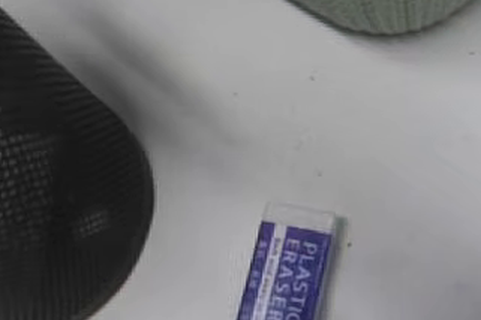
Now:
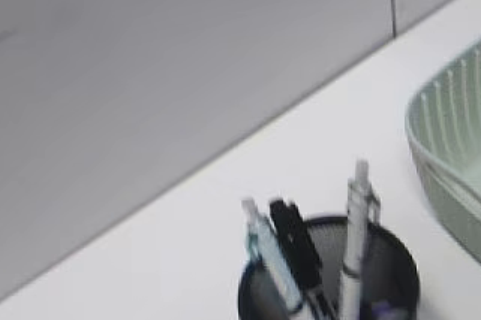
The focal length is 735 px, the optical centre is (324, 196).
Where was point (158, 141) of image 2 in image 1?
out of view
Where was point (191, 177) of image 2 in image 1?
out of view
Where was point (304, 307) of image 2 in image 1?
out of view
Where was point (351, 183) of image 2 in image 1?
out of view
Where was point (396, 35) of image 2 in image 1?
out of view
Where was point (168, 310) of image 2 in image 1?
out of view
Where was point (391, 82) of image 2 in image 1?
out of view
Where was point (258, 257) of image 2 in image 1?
out of view
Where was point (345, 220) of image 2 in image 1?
out of view
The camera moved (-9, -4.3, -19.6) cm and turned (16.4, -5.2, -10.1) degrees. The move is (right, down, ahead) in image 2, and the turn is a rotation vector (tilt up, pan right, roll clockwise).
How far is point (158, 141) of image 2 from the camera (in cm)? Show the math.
Match in image 1: out of view, so can't triangulate
Depth by eye ≈ 46.8 cm
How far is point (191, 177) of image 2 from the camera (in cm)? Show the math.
Match in image 1: out of view, so can't triangulate
Depth by eye ≈ 50.5 cm
